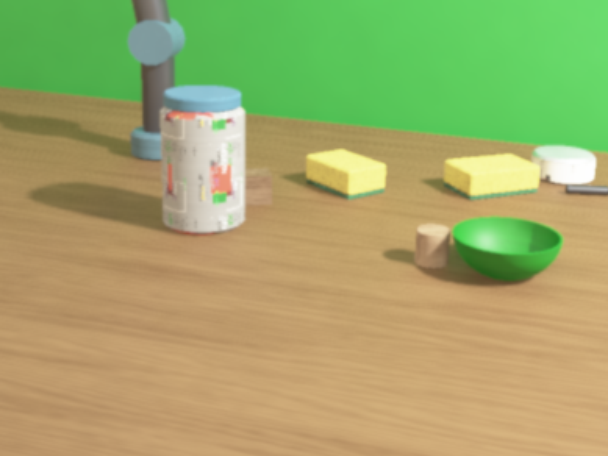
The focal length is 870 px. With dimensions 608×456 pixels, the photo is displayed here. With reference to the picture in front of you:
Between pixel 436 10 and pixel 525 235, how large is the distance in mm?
589

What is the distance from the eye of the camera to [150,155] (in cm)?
118.5

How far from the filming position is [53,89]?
5.375ft

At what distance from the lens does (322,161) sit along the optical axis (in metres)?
1.066

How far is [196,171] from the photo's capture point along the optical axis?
889mm

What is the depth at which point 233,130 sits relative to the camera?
89.2 cm

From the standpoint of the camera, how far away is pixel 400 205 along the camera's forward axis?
1021 mm

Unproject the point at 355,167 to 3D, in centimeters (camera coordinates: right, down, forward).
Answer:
(6.2, -7.2, 103.9)

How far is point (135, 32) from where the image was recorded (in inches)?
44.84

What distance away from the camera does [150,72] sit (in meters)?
1.164

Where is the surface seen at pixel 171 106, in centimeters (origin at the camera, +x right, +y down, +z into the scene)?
(-13.1, -12.1, 88.3)

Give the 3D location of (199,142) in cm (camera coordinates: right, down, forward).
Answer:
(-10.3, -8.5, 88.0)

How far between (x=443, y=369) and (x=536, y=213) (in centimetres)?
40.9

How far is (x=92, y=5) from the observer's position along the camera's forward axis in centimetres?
155.4
